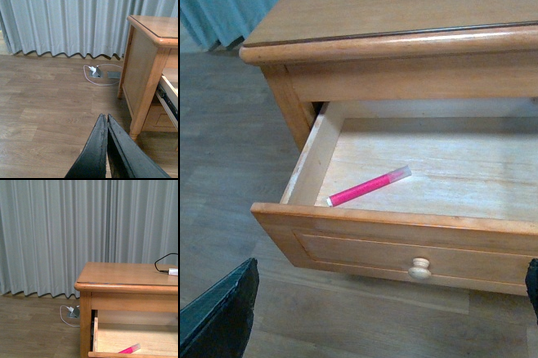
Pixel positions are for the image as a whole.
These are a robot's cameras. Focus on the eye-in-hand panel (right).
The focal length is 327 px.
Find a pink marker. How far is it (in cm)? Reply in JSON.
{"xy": [367, 187], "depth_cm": 47.3}
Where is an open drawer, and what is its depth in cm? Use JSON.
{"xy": [424, 248], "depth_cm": 33.8}
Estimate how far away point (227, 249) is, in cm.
84.1
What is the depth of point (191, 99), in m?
1.358
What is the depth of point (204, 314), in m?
0.074
